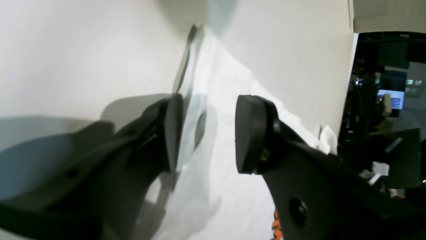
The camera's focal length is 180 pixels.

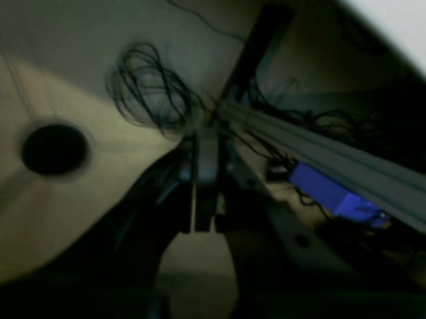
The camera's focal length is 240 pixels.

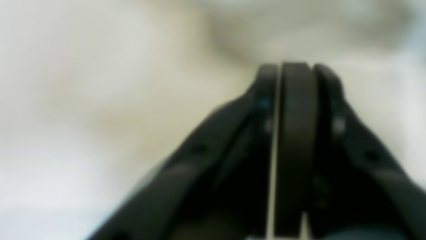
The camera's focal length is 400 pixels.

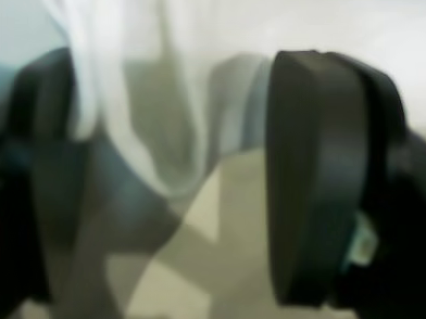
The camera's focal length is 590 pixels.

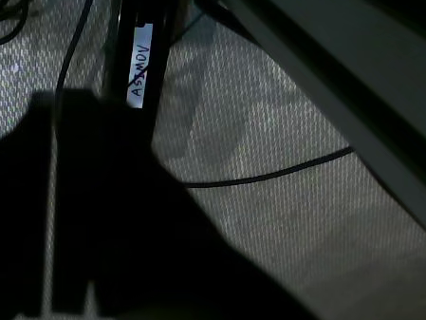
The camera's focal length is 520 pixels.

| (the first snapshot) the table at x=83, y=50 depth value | 81 mm |
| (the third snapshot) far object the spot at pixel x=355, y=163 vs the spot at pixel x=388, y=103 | the spot at pixel x=388, y=103 |
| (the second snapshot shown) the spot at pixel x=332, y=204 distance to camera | 363 mm |
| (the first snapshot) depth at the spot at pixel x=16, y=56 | 66 mm |
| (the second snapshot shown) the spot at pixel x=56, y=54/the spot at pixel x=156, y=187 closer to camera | the spot at pixel x=156, y=187 |
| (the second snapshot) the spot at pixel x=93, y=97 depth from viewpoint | 558 mm |
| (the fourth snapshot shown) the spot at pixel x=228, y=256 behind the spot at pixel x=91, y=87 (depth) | 39 mm |
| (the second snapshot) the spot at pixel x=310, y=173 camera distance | 409 mm |
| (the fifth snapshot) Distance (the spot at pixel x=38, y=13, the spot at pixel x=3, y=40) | 64 mm |
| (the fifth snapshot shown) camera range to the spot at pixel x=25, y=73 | 664 mm |
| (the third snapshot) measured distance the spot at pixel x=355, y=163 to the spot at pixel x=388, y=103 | 71 mm |
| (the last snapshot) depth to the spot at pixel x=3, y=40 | 648 mm |
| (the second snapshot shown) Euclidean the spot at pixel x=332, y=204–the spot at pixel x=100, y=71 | 543 mm |
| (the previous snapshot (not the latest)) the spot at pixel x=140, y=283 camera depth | 142 mm |
